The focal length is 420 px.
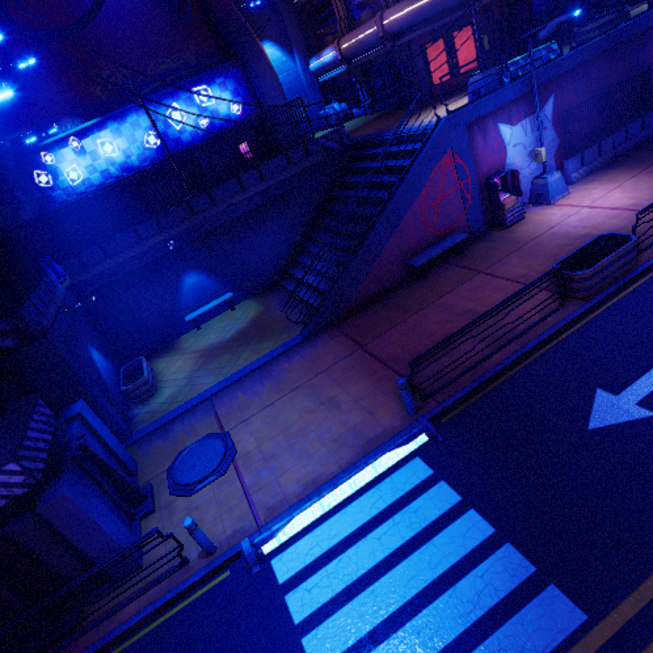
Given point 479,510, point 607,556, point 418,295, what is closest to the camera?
point 607,556

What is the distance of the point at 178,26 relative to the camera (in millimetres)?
21789

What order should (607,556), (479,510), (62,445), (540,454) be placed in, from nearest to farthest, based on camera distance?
(607,556), (479,510), (540,454), (62,445)

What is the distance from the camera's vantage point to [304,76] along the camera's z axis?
99.3ft

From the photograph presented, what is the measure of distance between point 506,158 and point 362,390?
11489 millimetres

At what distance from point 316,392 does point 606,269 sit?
8.41 meters

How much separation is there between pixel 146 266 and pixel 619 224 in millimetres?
17754

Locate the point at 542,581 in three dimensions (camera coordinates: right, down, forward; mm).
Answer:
(3309, 3936, 6553)

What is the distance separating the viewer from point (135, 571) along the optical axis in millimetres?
9172

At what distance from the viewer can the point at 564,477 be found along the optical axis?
307 inches

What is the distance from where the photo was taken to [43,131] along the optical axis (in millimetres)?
8485

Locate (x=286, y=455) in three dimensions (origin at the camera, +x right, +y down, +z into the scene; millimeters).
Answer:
(-1028, 3282, 10550)

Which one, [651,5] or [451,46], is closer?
[651,5]

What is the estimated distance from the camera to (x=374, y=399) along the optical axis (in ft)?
36.5

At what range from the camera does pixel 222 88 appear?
75.0ft

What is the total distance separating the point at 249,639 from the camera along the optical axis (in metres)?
7.32

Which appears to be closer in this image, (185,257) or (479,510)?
(479,510)

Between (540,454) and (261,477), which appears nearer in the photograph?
(540,454)

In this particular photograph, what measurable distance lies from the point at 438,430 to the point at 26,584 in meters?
9.25

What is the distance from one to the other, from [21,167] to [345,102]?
845 inches

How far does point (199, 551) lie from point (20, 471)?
401 centimetres

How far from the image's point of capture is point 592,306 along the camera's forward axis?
11166 millimetres

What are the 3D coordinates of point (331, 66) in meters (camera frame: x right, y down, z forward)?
(0.26, -17.33, 28.22)
